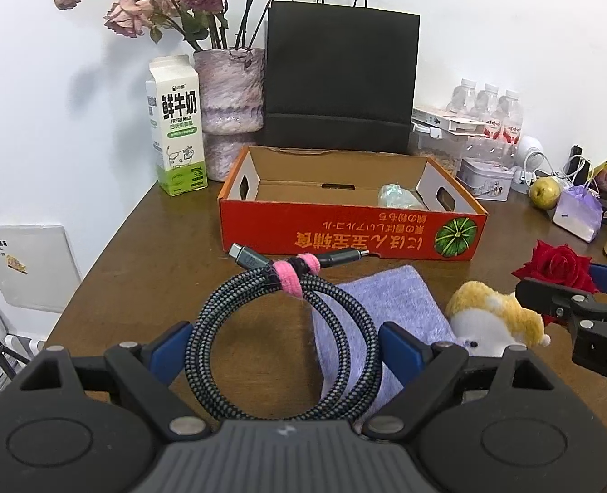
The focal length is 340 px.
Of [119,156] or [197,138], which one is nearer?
[197,138]

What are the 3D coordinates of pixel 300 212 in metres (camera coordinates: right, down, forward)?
(-0.003, -0.037, 0.371)

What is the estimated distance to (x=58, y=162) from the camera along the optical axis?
2.135ft

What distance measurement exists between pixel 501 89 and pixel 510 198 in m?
0.253

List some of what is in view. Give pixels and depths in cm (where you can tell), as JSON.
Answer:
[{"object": "open orange cardboard box", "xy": [348, 231], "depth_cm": 38.8}, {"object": "tin", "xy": [487, 177], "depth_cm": 58.6}, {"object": "coiled braided cable", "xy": [284, 331]}, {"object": "pink tie", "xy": [294, 275]}, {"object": "plush toy", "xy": [493, 318], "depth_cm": 23.8}, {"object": "apple", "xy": [543, 193], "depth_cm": 56.8}]

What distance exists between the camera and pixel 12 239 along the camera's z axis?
739 millimetres

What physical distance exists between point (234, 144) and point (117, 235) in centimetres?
25.4

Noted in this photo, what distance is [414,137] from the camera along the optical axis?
0.574 metres

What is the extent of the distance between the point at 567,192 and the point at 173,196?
0.736 metres

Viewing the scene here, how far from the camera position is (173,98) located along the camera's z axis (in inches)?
18.21

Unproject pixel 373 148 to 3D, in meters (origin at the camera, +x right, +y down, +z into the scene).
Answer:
(0.123, -0.173, 0.571)

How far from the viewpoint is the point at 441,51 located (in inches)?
22.78

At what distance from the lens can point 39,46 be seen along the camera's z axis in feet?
1.614

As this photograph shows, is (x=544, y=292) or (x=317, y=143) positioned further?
(x=317, y=143)

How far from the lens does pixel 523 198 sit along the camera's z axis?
64.1 cm

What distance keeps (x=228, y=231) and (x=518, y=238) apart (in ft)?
1.488

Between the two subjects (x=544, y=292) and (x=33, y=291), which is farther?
(x=33, y=291)

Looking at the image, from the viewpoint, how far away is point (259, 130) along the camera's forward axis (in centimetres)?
56.3
